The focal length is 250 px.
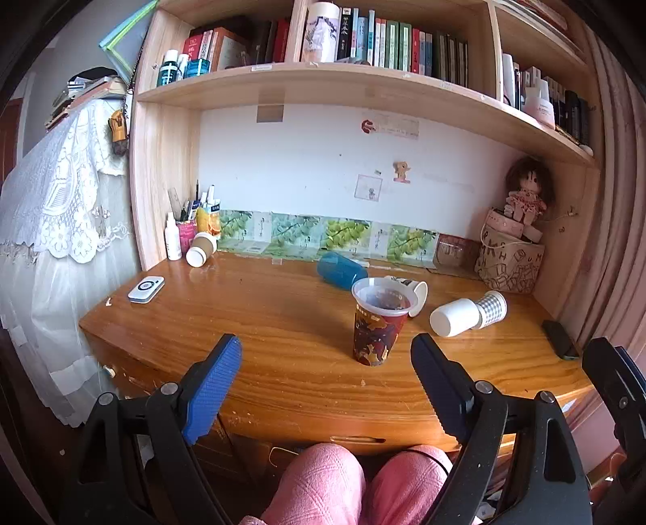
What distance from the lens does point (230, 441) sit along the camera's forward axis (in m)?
0.407

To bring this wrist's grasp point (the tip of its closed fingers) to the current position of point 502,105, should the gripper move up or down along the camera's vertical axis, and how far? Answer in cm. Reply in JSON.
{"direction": "up", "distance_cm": 34.0}

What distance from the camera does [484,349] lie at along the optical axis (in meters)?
0.381

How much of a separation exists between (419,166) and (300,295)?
495 mm

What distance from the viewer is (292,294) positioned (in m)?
0.516

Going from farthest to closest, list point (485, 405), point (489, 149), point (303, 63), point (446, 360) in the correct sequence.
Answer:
point (489, 149) > point (303, 63) > point (446, 360) > point (485, 405)

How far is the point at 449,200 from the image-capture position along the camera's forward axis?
663 millimetres

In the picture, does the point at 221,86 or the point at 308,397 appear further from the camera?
the point at 221,86

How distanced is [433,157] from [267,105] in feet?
1.675

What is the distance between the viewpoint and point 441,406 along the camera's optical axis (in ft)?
0.249

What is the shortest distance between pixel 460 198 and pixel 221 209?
0.759 metres

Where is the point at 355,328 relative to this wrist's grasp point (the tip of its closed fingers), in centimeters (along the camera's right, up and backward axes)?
(4.5, -4.9, -21.4)

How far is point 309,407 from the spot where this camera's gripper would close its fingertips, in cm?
20.0

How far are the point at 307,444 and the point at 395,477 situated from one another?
16.2cm

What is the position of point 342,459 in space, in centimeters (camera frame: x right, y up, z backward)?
(2.8, -27.6, -28.4)

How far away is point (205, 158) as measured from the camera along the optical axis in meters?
0.686

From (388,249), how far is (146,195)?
0.711 m

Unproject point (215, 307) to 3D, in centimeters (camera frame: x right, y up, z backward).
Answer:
(-21.0, -7.3, -44.4)

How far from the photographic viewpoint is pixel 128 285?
465mm

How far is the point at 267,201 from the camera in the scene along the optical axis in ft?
2.396

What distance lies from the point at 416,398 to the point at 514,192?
0.669 m

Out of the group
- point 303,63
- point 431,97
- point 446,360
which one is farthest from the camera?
point 431,97

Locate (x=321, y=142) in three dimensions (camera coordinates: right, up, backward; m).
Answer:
(-0.007, 0.361, -0.642)

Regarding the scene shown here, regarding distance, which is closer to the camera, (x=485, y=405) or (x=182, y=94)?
(x=485, y=405)

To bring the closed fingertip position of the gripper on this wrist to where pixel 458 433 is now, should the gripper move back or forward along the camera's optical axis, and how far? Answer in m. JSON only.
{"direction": "back", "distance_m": 0.070}

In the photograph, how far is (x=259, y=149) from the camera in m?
0.665

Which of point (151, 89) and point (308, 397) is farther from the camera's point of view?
point (151, 89)
